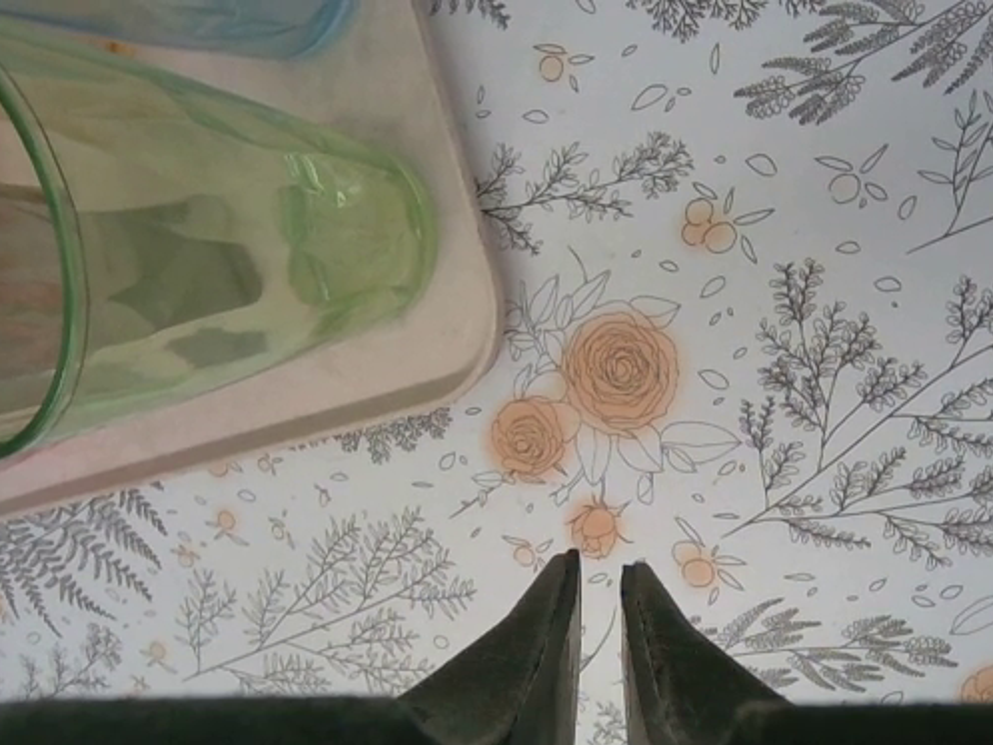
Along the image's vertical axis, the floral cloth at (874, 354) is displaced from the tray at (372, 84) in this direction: down.
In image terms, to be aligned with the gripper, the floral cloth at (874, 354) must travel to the left.
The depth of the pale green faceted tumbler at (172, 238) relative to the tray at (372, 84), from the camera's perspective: closer.
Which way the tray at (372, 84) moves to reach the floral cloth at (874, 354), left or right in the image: right.
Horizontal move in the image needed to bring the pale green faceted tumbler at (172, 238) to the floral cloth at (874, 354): right.
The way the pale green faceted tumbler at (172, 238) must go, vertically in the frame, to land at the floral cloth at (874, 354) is down.
